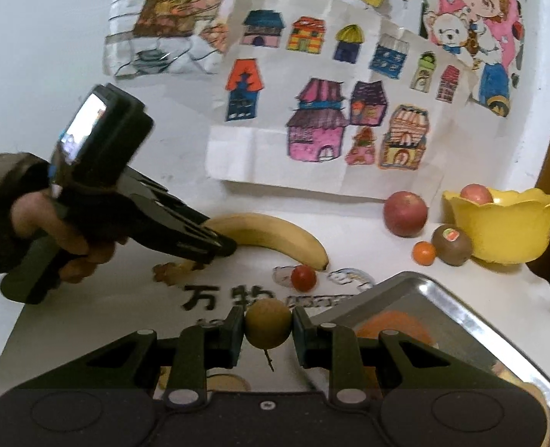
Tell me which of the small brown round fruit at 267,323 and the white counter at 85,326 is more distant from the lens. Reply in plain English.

My answer is the white counter.

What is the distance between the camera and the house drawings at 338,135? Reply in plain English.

36.2 cm from the camera.

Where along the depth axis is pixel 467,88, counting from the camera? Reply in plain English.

34.7 cm or so.

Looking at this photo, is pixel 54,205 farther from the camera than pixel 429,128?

no

